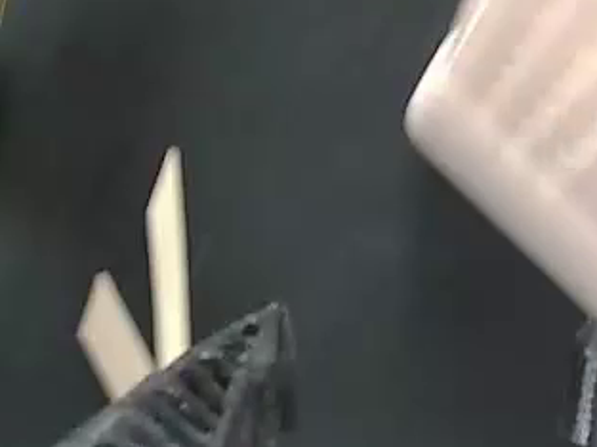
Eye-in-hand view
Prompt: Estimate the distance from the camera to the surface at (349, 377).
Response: 29.6 centimeters, roughly.

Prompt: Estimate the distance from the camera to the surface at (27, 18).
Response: 31.2 centimeters, roughly.

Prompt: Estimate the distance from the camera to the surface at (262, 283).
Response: 30.0 centimeters, roughly.

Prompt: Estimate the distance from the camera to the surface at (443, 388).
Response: 29.7 centimeters, roughly.

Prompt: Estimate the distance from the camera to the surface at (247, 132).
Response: 30.8 centimeters, roughly.

